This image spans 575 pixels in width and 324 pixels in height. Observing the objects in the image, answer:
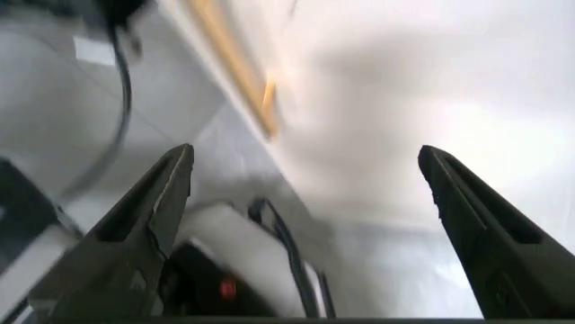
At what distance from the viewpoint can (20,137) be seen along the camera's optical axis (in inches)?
21.77

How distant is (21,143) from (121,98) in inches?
8.06

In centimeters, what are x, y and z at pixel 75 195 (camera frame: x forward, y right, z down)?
(69.5, -50.3, 8.0)

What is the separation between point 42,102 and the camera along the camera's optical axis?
0.556 meters

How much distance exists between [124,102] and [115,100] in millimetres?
21

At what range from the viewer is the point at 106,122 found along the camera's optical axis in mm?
672

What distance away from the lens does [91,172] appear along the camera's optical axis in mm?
698

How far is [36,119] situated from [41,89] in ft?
0.197

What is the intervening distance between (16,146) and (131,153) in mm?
235

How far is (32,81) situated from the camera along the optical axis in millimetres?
528

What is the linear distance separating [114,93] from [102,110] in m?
0.046

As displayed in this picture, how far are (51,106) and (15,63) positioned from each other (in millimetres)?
93

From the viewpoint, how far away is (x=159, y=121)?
0.780 m

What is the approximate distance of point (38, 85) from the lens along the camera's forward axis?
0.537 meters

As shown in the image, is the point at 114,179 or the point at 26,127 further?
the point at 114,179

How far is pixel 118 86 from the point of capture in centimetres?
65.2

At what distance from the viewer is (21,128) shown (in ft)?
1.796

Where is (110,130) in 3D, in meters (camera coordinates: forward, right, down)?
(0.689, -0.412, -0.076)

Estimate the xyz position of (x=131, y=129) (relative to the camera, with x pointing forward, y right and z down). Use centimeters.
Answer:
(73.1, -38.5, -8.3)
